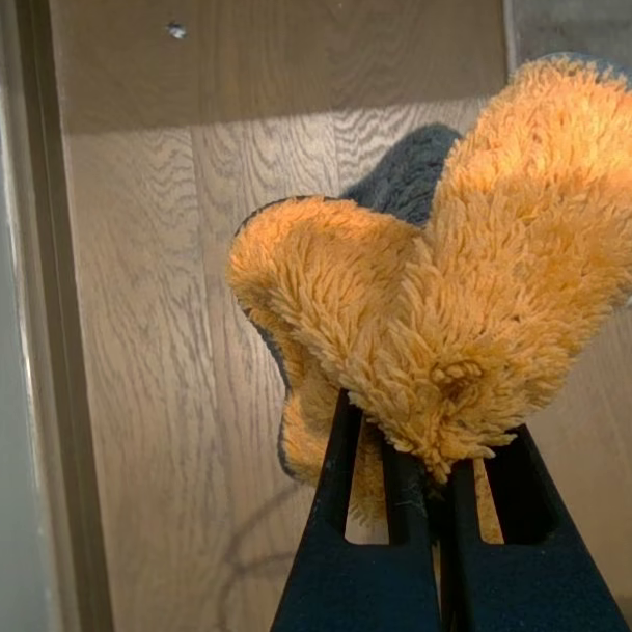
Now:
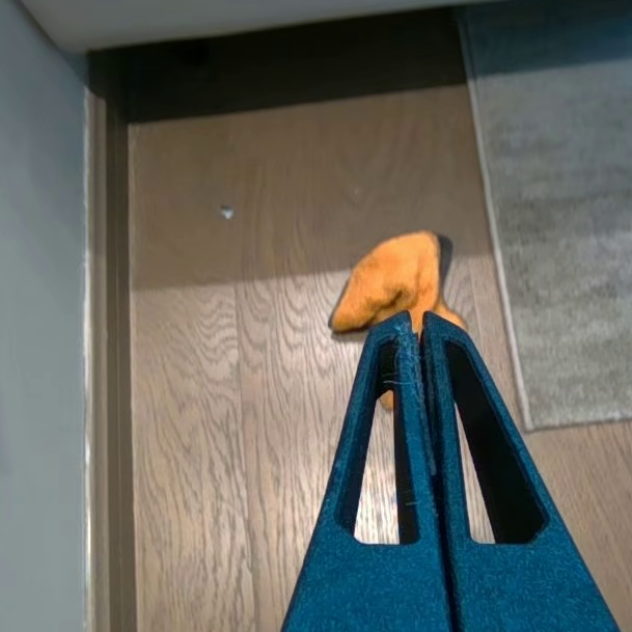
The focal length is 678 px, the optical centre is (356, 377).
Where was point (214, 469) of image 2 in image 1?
[176, 353]
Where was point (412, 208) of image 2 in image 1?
[411, 29]
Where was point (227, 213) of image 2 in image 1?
[177, 31]
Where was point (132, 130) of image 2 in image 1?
out of view
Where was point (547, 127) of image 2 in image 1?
out of view
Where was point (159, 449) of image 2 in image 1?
[112, 330]
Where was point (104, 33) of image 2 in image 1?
out of view
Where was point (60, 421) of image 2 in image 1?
out of view
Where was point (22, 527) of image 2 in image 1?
out of view
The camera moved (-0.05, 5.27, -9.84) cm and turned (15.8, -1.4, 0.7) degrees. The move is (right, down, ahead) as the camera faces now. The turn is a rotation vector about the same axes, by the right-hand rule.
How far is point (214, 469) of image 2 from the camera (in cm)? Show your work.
Match in image 1: (176, 353)
Lens distortion: small
Corrected for the turn = (176, 353) rotated by (-15.8, 1.4, -0.7) degrees = (190, 545)
Parallax in y = 545 - 469 = 76 px
Pixels from centre = 545 - 377 = 168 px
Depth = (focal length × move down - pixels from centre × move ahead) / parallax = (678 × 5.27 - 168 × (-9.84)) / 76 = (3573.06 - (-1653.12)) / 76 = 5226.18 / 76 = 68.8 cm
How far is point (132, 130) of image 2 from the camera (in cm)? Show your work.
Match in image 1: out of view, so can't triangulate
Depth by eye ≈ 78.2 cm
